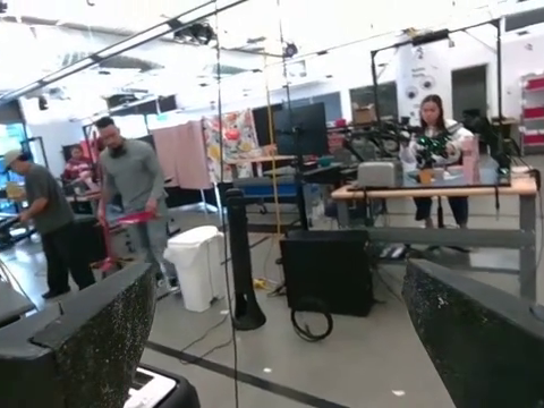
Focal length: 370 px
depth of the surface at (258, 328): 259.4 cm
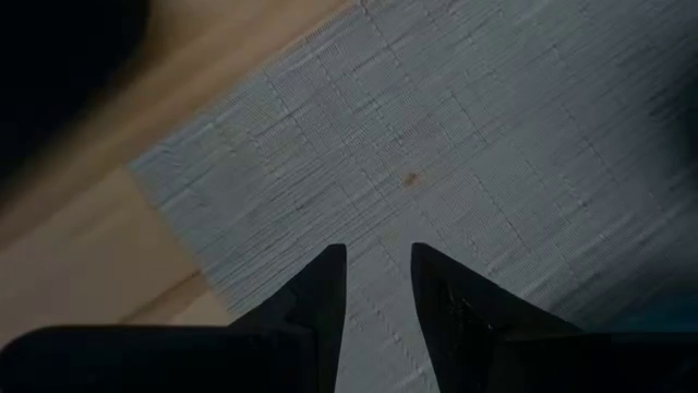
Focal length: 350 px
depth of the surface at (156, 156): 15.5 cm
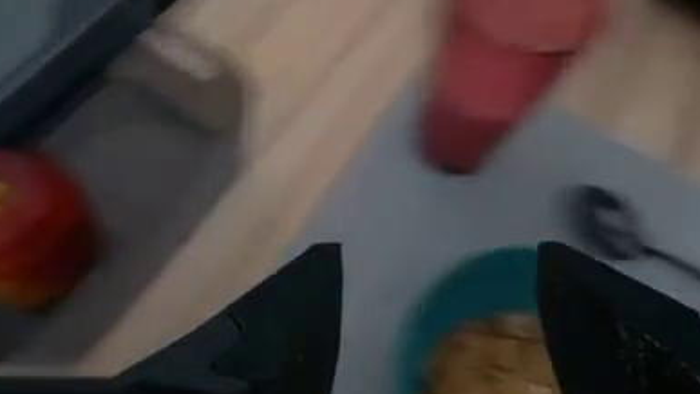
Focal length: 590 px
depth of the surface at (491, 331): 33.7 cm
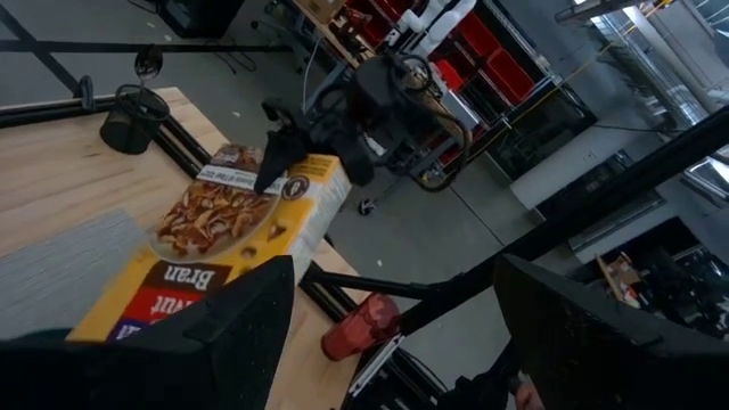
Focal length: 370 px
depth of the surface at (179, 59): 254.0 cm
